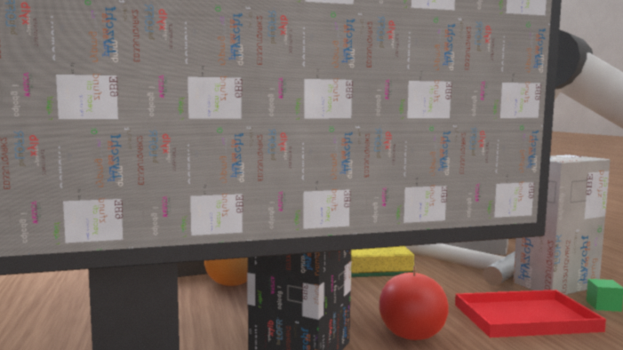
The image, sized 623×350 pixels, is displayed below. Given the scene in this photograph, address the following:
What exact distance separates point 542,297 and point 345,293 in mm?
290

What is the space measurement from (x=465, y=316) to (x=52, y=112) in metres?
0.49

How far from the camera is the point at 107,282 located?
32.1 centimetres

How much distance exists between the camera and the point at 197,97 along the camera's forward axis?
311 millimetres

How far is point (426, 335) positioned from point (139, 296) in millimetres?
303

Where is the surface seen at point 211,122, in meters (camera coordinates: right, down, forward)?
(-0.063, -0.033, 0.315)

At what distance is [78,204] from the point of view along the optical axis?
0.984 ft

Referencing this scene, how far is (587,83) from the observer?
0.85 metres

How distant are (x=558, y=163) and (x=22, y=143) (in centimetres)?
58.4

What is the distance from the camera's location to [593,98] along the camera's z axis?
2.823 feet

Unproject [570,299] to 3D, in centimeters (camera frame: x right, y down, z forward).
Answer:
(30.7, 14.8, 61.1)

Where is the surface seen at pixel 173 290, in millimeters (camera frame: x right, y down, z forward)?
(-92, 77, 333)

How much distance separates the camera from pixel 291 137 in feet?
1.09

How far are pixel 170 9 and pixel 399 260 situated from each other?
52.2cm

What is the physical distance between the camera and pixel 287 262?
45.1 centimetres

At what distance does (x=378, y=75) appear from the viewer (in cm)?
34.2

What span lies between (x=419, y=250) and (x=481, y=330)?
26.1 cm

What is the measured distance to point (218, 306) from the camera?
0.61 m
